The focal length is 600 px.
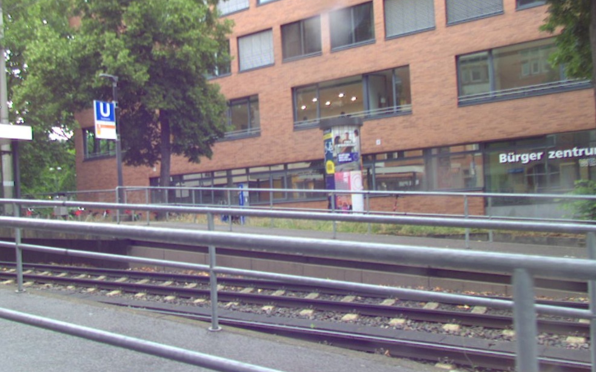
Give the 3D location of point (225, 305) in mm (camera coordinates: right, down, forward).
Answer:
(-1164, 1843, 9550)

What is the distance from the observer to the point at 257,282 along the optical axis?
11.2 meters

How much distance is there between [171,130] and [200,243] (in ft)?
41.0

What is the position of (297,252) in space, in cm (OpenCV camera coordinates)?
(-4, 127, 1204)

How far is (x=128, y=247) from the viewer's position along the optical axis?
1460cm

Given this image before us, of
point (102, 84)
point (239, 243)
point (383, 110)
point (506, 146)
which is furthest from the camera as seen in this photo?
point (383, 110)

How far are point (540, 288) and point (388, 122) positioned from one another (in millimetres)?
19631

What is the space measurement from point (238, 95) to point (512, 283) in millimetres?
24474

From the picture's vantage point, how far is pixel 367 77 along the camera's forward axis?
30.1 metres

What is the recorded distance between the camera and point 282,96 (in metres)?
31.8

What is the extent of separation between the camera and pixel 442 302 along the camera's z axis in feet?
31.6

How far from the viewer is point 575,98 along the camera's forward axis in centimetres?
2589

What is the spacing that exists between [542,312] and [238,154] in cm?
2528

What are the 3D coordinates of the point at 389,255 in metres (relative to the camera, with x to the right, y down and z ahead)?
(1.57, 1.21, 11.18)

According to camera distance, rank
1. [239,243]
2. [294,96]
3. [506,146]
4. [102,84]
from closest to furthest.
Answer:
[239,243] → [102,84] → [506,146] → [294,96]

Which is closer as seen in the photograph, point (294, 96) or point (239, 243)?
point (239, 243)

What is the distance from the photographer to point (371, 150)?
2960cm

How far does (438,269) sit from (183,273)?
5529 millimetres

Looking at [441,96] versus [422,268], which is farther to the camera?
[441,96]

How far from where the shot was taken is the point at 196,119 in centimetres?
2369

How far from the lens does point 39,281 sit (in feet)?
39.0

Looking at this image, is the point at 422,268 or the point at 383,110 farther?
the point at 383,110

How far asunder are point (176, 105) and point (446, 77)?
12.4 metres
